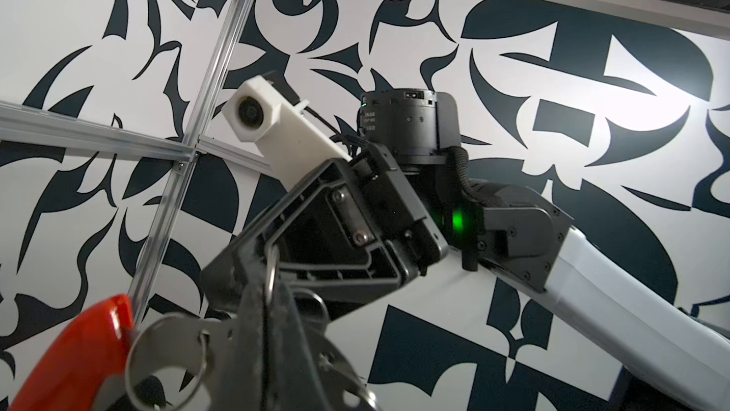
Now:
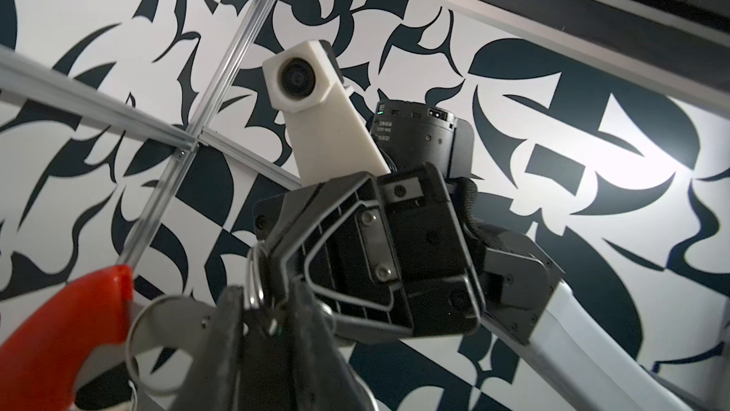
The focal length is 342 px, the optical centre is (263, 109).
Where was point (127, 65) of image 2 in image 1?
[106, 87]
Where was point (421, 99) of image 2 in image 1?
[414, 74]
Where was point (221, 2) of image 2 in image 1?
[197, 7]
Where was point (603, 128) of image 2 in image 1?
[608, 72]
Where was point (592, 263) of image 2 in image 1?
[613, 213]
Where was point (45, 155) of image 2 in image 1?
[32, 192]
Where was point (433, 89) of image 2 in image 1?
[427, 60]
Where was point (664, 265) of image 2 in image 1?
[690, 204]
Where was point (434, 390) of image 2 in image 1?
[467, 367]
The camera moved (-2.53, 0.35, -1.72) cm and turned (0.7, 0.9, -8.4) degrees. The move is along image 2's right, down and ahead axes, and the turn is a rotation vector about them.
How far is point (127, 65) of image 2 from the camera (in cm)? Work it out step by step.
Same point in image 1: (106, 87)
Lens distortion: small
With the camera's turn undone = (106, 87) rotated by (-0.7, -0.9, 8.4) degrees = (104, 68)
Disparity in x = 104 - 127 = -23 px
Pixels from centre = 104 - 263 = -159 px
Depth = (focal length × move right - pixels from centre × move ahead) / disparity = (342 × (-2.53) - (-159) × (-1.72)) / (-23) = (-865.26 - 273.48) / (-23) = -1138.74 / (-23) = 49.5 cm
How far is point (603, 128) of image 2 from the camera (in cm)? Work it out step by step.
Same point in image 1: (608, 72)
Lens distortion: small
With the camera's turn undone = (608, 72) rotated by (-0.7, -0.9, 8.4) degrees = (599, 126)
Disparity in x = 599 - 603 = -4 px, too small to triangulate
Depth by eye ≈ 68.0 cm
